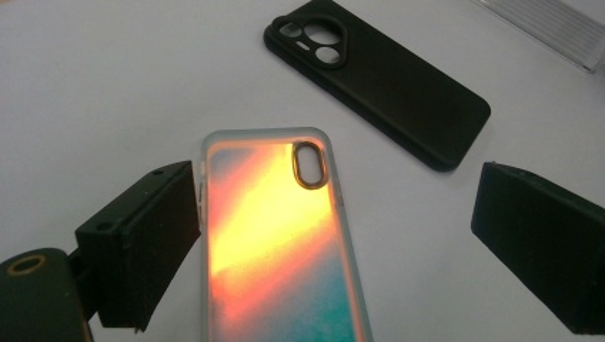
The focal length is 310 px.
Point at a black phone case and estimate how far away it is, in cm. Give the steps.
Location: (418, 106)
Opposite edges: (282, 17), (471, 142)
Size in pixels = √((471 − 282)² + (142 − 17)²) = 227 px
Real size ≈ 16.1 cm
Distance from the camera = focal length × real size ÷ size in pixels = 310 × 16.1 ÷ 227 = 22.0 cm
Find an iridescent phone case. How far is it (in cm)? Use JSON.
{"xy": [284, 295], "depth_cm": 15.0}
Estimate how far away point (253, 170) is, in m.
0.18
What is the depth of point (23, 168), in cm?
15.9
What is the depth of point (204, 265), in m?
0.15
